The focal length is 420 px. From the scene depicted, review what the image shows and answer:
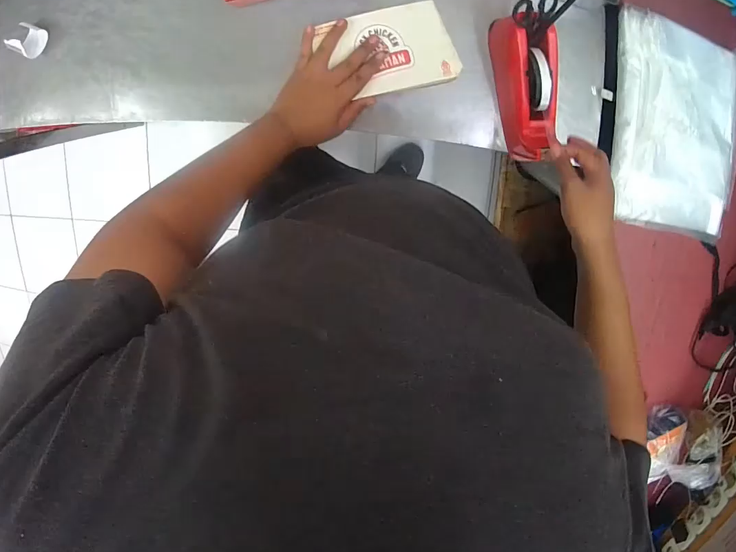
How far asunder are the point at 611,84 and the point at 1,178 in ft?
6.944

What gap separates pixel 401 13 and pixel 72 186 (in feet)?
4.846

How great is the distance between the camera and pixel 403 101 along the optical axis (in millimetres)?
563

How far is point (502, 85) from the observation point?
1.750ft

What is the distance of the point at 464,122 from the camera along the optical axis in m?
0.573

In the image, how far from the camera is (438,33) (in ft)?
1.540

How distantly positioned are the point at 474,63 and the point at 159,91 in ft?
1.539

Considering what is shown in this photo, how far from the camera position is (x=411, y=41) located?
47.4 centimetres

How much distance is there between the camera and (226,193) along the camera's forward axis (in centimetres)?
40.0

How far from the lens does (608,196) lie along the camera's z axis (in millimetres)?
426

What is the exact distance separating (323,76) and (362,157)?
2.664 feet

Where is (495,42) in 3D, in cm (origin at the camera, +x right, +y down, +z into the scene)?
(19.7, -31.6, 51.1)

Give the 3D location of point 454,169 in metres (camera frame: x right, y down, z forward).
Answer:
(0.291, -0.338, 1.336)

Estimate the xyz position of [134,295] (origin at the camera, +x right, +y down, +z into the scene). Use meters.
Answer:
(-0.125, 0.012, 0.205)

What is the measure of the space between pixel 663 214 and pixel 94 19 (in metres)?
0.983

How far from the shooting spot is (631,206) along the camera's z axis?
1.847 ft

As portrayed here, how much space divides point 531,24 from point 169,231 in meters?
0.475

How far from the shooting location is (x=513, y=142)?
1.831 feet
